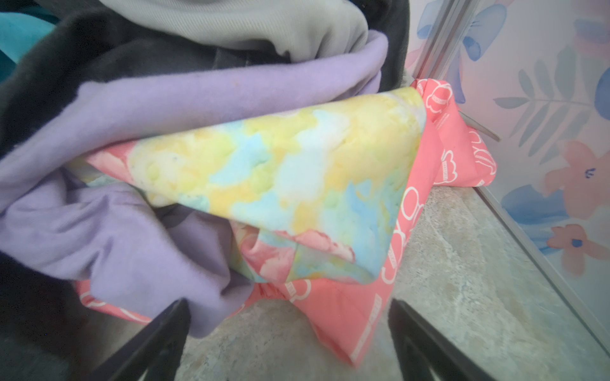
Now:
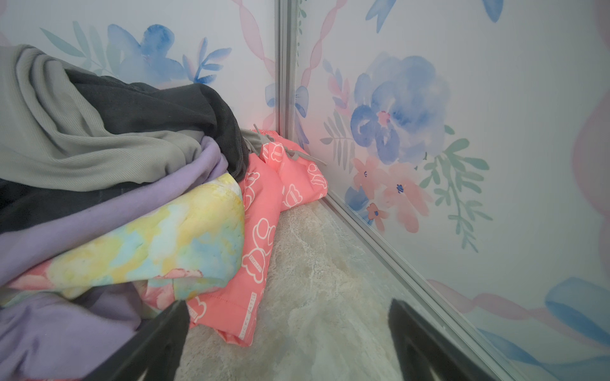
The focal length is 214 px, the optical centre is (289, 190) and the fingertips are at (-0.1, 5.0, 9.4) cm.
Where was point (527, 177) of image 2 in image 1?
out of view
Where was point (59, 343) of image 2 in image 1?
[128, 266]
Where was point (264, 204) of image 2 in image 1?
[417, 166]
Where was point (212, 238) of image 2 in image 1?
[371, 194]
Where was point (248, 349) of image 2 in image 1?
[349, 369]
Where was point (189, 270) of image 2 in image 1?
[337, 243]
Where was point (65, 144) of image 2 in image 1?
out of view
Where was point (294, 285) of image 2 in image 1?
[427, 304]
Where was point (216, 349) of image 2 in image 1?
[303, 343]
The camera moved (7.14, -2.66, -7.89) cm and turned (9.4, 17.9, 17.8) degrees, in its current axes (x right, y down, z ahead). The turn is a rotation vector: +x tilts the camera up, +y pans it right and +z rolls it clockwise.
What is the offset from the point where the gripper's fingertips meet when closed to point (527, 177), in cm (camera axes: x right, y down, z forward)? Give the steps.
Same point in image 1: out of view, so can't triangulate
Estimated depth ≈ 19.3 cm
Right of the camera ≈ 21.6 cm
Down from the camera ≈ -1.1 cm
From the fingertips = (right, down, depth) − fingertips = (21.6, -1.1, 19.3) − (-0.1, 5.0, 9.4) = (21.7, -6.1, 9.9) cm
Would the fingertips close on that exact spot? no
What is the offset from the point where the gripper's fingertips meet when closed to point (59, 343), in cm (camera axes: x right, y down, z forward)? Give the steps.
Same point in image 1: (128, 266)
Lens distortion: small
Corrected for the turn = (128, 266) rotated by (-9.4, -17.9, -17.8) degrees = (14, 434)
Shift in y = 434 − 343 = 91 px
Pixels from centre = 434 − 190 = 244 px
Depth = (focal length × move down − pixels from centre × move ahead) / shift = (214 × (-2.66) − 244 × (-7.89)) / 91 = (-569.24 − (-1925.16)) / 91 = 1355.92 / 91 = 14.9 cm
Right of the camera ≈ -16.0 cm
Down from the camera ≈ 10.1 cm
From the fingertips = (right, down, depth) − fingertips = (-16.0, 10.1, 14.9) − (-0.1, 5.0, 9.4) = (-15.9, 5.1, 5.5) cm
Would the fingertips close on that exact spot? no
